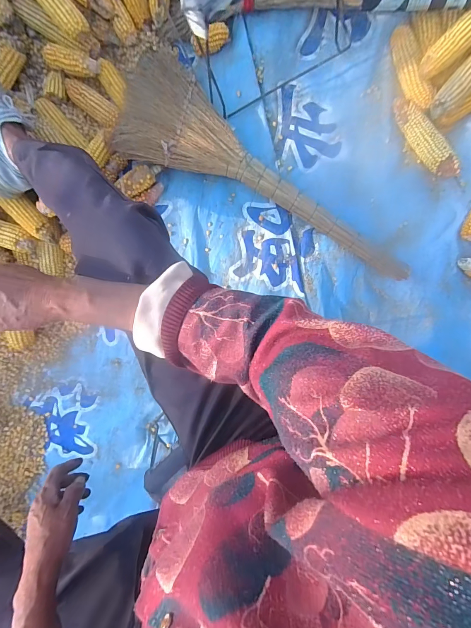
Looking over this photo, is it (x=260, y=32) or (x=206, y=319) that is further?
(x=260, y=32)

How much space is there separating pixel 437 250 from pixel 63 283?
70.0 cm

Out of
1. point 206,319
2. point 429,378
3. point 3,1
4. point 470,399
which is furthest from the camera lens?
point 3,1

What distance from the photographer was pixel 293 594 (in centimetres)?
17.1

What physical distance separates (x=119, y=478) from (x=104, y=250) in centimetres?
60.8

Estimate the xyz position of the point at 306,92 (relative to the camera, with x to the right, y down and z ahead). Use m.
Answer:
(0.143, -0.450, 0.662)

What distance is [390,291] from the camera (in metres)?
0.719

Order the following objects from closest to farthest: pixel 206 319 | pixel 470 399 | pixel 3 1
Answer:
pixel 470 399 < pixel 206 319 < pixel 3 1

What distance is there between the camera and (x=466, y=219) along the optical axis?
2.182 ft

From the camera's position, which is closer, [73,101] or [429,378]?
[429,378]

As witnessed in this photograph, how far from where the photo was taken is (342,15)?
24.68 inches

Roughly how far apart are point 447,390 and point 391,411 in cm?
3.9

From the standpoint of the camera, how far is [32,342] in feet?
2.335

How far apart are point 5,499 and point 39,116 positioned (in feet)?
2.717

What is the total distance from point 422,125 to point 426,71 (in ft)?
0.288

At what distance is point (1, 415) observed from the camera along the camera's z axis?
72.6 cm

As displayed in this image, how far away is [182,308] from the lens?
0.287m

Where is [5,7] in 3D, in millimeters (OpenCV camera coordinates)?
(-417, -557, 591)

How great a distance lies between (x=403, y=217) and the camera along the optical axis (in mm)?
678

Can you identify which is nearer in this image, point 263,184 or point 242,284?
point 263,184

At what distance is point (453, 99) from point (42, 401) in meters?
1.051

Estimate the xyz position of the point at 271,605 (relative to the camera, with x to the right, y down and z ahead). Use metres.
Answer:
(0.019, 0.152, 0.169)

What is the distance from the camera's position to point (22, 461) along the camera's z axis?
2.389ft
